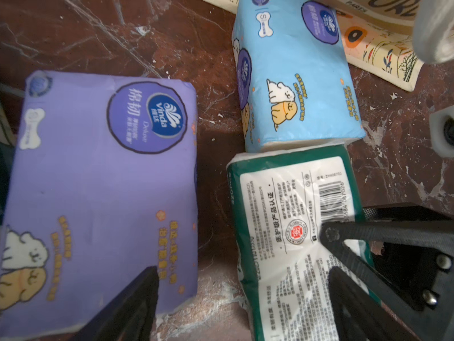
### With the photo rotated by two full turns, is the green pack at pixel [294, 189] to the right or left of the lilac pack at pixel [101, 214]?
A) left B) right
B

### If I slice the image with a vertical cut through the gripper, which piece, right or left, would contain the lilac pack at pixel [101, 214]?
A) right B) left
B

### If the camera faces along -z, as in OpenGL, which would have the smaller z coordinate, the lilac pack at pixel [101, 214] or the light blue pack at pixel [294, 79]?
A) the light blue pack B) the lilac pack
A

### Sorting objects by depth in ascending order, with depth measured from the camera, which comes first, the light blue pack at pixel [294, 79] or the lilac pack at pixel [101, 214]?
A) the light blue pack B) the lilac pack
B

